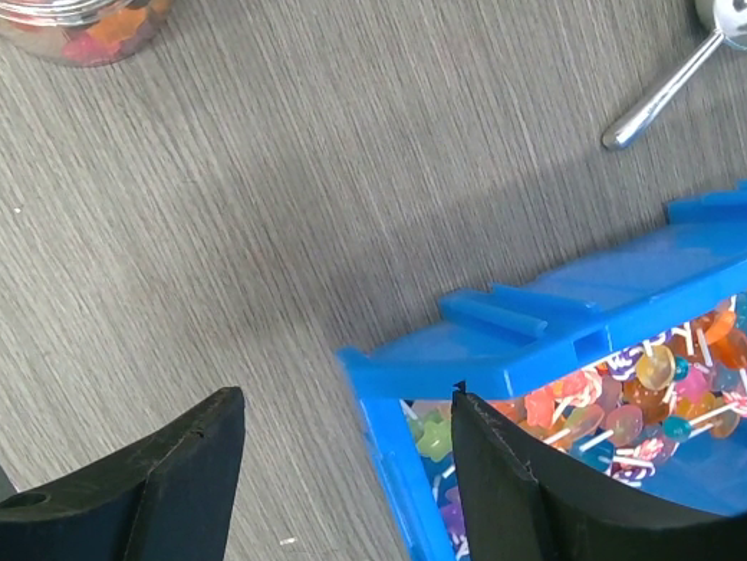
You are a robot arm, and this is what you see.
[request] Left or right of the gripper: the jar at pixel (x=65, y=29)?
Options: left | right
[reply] left
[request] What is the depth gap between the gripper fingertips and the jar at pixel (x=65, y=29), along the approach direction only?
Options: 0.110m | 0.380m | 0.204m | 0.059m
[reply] 0.110m
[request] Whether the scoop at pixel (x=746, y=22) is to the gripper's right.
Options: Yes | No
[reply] Yes
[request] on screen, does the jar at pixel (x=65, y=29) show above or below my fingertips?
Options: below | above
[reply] above
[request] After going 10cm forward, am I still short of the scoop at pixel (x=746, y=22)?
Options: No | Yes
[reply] Yes
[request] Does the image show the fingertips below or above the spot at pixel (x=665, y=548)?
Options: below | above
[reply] above
